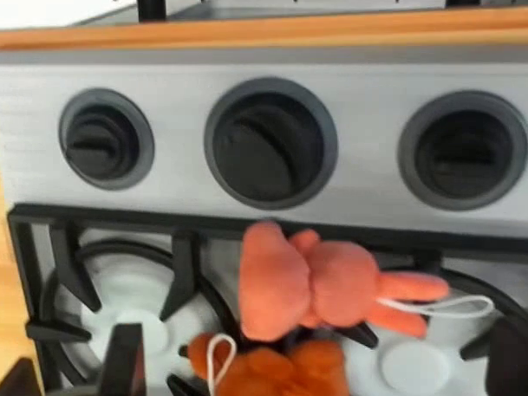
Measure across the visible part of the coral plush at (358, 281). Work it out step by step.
Actual span ≈ 8.1 cm
Edges: (240, 281), (443, 281)
Span in the image = 443 − 240 = 203 px
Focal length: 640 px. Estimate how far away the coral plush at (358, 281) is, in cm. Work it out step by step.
Distance = focal length × actual span / span in the image = 640 × 8.1 / 203 = 25.5 cm
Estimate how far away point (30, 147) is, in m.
0.316
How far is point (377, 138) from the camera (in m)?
0.264
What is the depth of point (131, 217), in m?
0.311
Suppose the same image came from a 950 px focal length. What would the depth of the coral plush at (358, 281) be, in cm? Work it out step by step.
Distance = focal length × actual span / span in the image = 950 × 8.1 / 203 = 37.9 cm
